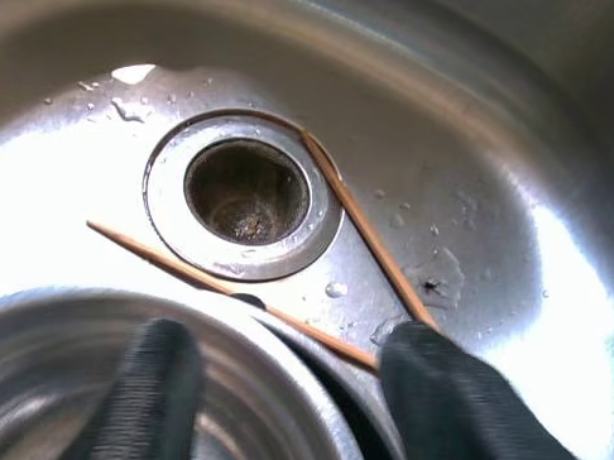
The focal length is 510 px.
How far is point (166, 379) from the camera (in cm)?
7.5
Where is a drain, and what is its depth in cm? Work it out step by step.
Location: (239, 201)
Edge pixels: (193, 123), (281, 275)
Size in the image = sqrt((281 - 193)^2 + (275 - 123)^2) = 176 px
Actual size ≈ 9.9 cm
Distance from the camera = focal length * actual size / size in the image = 510 * 9.9 / 176 = 28.7 cm
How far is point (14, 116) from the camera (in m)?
0.264
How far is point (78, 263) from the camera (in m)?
0.244
